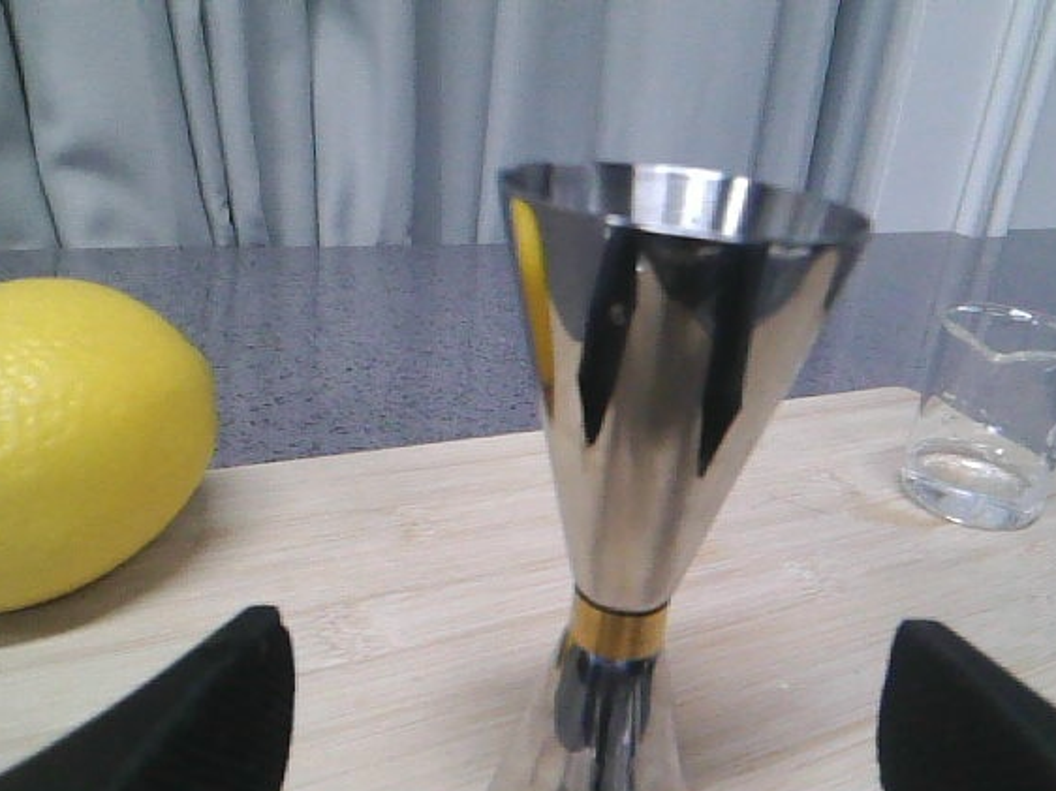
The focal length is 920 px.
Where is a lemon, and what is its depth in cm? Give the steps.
Position in the image: (104, 395)
Edges: (105, 288), (105, 572)
Span in the image = 572 - 288 = 284 px
Real span: about 6.3 cm
Depth = focal length * real span / span in the image = 920 * 6.3 / 284 = 20.4 cm
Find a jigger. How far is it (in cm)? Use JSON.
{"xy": [681, 286], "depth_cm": 9.6}
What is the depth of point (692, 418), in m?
0.107
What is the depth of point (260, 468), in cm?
27.6
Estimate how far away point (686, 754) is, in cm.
18.9
